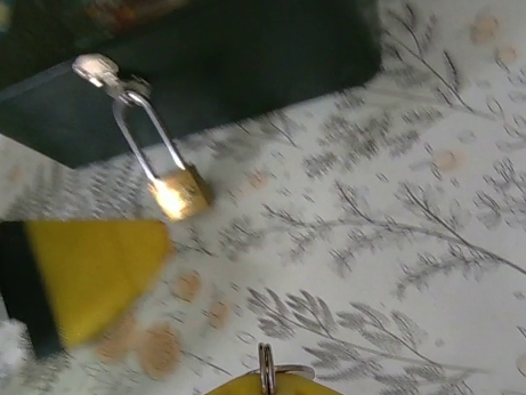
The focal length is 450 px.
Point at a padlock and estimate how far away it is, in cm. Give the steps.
Position in the image: (183, 194)
Endpoints: (97, 54), (196, 212)
Apparent span = √((196 - 97)² + (212 - 54)²) = 186 px
Physical span ≈ 9.1 cm
Depth = focal length × physical span / apparent span = 450 × 9.1 / 186 = 22.0 cm
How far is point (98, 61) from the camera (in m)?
0.21
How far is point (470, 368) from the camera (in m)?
0.17
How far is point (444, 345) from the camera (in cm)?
17.3
